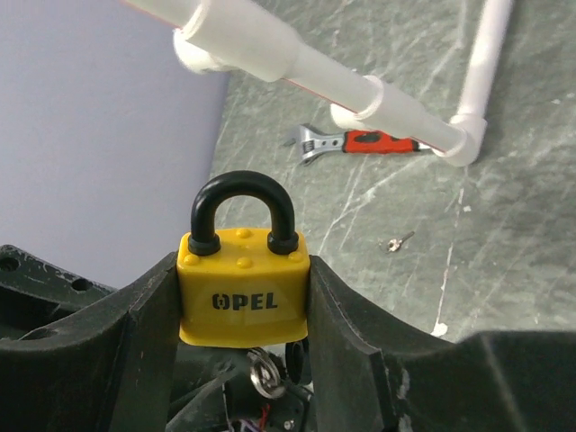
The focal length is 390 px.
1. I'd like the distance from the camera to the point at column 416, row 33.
49.1 cm.
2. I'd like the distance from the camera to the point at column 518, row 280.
36.8 cm.
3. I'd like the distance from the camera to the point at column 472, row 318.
39.1 cm.
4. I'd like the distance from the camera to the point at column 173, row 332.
11.7 cm.
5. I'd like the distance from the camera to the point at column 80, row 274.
66.6 cm.
